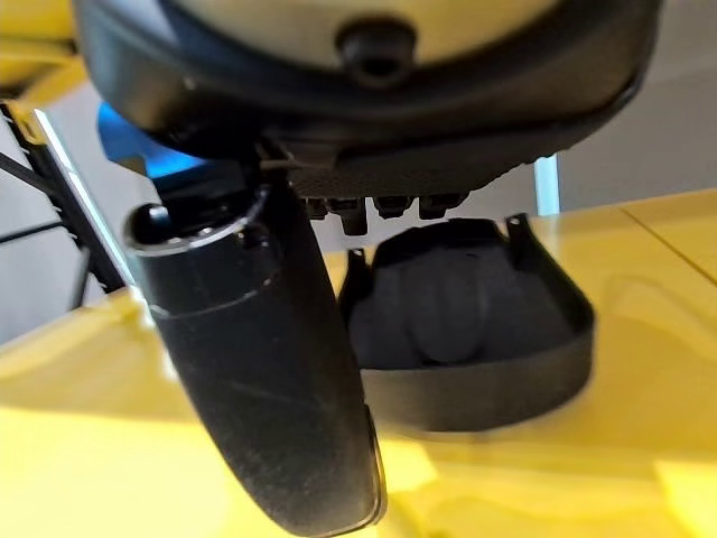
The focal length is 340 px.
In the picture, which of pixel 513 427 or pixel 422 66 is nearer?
pixel 422 66

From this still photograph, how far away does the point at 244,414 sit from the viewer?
65 millimetres

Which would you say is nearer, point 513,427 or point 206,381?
point 206,381

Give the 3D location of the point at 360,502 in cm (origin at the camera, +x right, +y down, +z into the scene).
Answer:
(0.0, 5.1, 7.8)

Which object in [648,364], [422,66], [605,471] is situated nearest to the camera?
[422,66]

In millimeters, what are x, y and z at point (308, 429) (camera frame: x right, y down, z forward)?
(-10, 30, 68)

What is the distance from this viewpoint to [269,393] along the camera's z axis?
63 millimetres

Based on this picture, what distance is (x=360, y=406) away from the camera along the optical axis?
0.251 feet

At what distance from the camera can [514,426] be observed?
15.3cm

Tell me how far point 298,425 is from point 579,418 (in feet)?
0.464

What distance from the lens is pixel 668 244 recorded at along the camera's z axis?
10.10 inches

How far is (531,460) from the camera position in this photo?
0.139 m

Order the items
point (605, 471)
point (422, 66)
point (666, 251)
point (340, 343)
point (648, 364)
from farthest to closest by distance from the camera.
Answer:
point (666, 251), point (648, 364), point (605, 471), point (340, 343), point (422, 66)

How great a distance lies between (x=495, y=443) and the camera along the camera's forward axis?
149 mm

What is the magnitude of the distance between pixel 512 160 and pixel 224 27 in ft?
0.161

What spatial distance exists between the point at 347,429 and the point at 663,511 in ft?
0.391

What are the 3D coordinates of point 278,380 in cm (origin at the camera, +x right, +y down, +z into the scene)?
(-1.5, 1.9, 6.3)

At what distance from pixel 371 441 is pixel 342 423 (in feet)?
0.047

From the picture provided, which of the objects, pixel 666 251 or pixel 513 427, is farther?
pixel 666 251

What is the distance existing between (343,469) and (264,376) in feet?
0.097

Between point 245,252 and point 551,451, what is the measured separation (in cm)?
15.0

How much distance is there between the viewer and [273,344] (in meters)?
0.060

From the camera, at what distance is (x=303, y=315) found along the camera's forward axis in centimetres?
6.2
